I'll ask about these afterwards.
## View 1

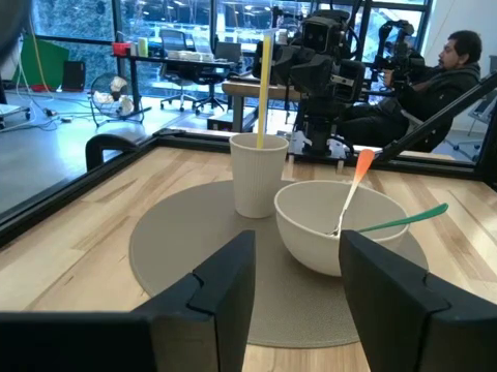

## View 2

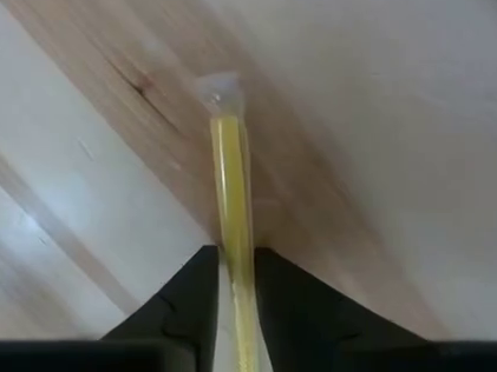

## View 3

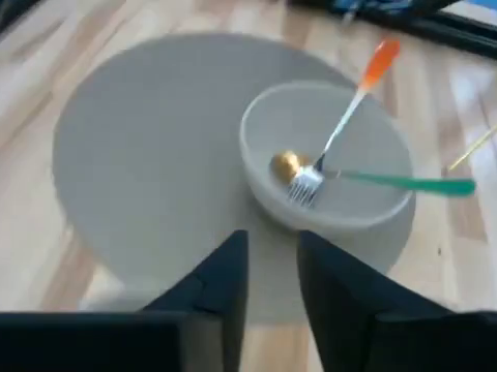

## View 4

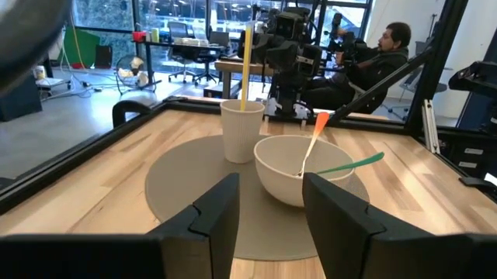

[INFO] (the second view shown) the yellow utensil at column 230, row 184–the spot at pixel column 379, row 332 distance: 41 mm
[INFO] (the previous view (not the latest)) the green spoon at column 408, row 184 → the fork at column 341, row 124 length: 87 mm
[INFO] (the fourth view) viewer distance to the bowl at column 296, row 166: 447 mm
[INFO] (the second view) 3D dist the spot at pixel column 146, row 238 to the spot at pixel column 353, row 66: 60 mm
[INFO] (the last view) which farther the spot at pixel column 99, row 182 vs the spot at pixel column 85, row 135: the spot at pixel column 85, row 135
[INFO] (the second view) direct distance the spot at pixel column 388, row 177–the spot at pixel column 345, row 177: 9 mm
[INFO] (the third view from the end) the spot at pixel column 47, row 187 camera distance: 92 mm
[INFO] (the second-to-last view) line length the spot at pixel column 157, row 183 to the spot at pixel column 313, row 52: 308 mm
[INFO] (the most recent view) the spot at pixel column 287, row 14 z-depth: 562 mm
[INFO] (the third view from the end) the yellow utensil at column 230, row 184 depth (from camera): 85 mm
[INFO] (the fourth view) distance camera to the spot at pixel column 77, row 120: 2901 mm
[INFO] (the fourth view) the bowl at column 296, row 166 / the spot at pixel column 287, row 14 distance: 350 mm
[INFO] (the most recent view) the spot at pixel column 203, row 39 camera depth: 4155 mm
